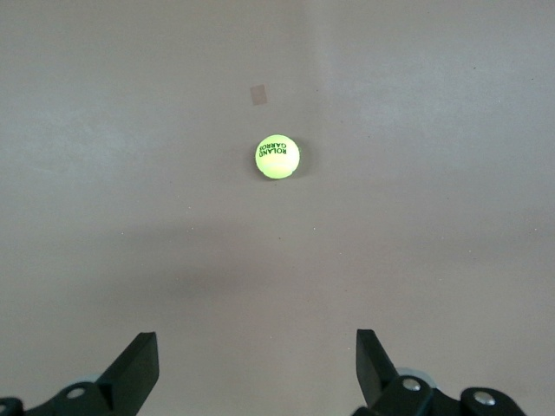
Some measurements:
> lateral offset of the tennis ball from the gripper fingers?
Right: 0.8 centimeters.
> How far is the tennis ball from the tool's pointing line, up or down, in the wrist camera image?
Up: 11.6 centimeters.
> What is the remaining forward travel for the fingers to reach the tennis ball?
34.6 centimeters.
